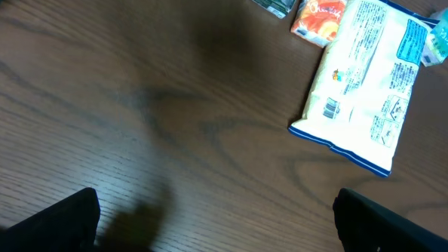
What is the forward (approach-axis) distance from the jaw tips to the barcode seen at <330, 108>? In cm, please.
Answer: roughly 19.9 centimeters
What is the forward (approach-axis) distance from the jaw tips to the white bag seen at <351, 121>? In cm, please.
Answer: roughly 19.1 centimeters
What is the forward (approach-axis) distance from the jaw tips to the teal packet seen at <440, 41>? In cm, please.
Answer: roughly 28.6 centimeters
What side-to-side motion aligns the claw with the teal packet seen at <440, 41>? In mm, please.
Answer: 320 millimeters to the right
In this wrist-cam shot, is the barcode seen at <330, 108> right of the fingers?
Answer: yes
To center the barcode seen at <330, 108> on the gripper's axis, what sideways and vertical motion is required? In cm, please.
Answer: 14.1 centimeters to the right; 4.8 centimeters down
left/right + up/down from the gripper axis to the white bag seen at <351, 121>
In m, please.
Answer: 0.165 meters to the right; 0.061 meters down
